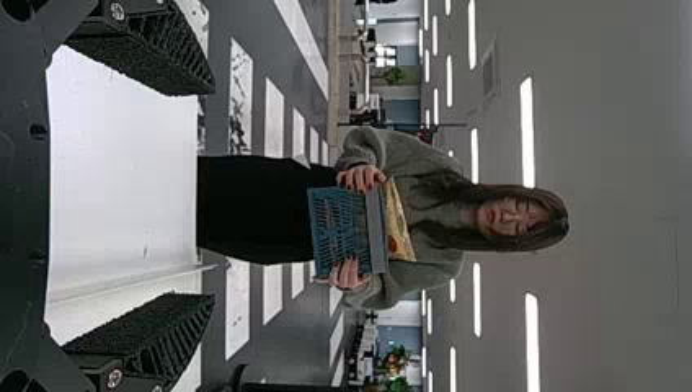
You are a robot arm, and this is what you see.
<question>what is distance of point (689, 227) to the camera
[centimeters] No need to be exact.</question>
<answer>roughly 188 cm</answer>
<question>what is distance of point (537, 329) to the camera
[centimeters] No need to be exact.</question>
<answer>roughly 375 cm</answer>
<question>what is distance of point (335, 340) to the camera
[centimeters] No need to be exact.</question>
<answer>roughly 736 cm</answer>
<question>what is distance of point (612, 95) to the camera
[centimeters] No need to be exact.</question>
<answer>roughly 253 cm</answer>
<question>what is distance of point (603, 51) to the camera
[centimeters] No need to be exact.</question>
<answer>roughly 265 cm</answer>
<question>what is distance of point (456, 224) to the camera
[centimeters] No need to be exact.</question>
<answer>roughly 106 cm</answer>
